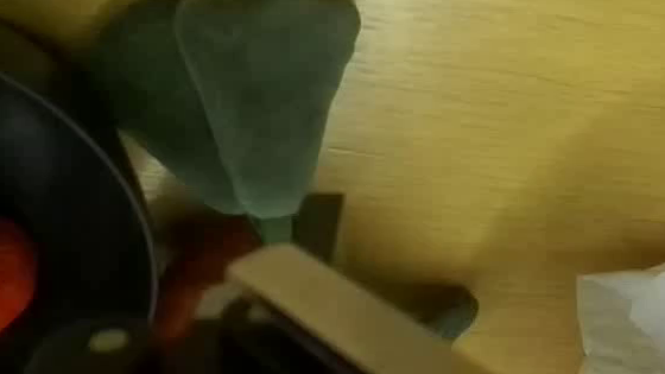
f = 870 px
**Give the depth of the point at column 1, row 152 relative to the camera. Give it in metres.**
Approximately 0.307 metres.

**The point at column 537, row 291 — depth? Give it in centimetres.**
Approximately 39.0 centimetres.

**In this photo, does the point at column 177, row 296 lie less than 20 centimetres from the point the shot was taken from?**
No.

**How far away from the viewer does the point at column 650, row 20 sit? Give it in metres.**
Approximately 0.310 metres.

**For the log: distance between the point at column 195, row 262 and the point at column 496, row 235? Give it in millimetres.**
Approximately 125 millimetres.

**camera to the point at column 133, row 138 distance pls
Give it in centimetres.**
Approximately 29.6 centimetres.

